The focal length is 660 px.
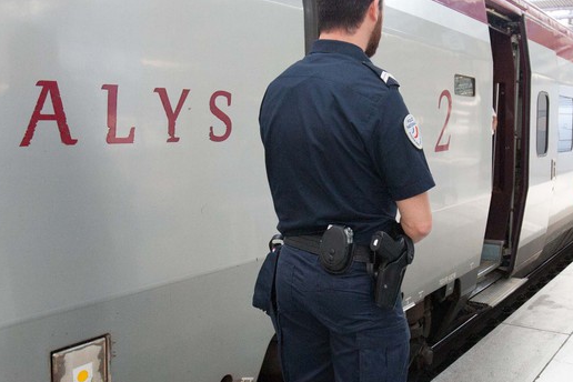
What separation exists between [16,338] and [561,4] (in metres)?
21.2

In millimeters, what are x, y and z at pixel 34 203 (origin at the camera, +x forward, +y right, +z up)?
(1680, -602, -36)

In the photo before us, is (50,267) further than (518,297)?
No

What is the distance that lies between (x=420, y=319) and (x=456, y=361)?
0.36m

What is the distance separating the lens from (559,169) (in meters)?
6.49

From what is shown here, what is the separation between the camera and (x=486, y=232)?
5608 millimetres

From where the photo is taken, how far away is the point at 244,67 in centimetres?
225

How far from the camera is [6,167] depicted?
1624 millimetres

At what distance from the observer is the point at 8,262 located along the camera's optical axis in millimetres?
1641

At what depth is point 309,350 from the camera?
2.08 m

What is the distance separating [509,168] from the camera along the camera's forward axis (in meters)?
5.24

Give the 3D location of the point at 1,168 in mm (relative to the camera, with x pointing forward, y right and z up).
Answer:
(1616, -650, 47)

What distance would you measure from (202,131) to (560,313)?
4227 mm

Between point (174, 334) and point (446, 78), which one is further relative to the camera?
point (446, 78)

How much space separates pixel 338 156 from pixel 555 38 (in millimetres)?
5360

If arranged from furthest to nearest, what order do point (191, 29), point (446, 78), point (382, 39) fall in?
point (446, 78)
point (382, 39)
point (191, 29)

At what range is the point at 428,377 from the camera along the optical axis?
476cm

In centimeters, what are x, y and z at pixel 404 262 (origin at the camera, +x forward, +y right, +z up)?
(193, 35, -21)

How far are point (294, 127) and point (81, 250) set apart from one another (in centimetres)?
66

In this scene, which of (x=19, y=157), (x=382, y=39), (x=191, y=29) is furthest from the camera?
(x=382, y=39)

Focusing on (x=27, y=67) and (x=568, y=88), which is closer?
(x=27, y=67)

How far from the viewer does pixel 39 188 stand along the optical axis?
1.68m

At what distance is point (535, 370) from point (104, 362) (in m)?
3.04
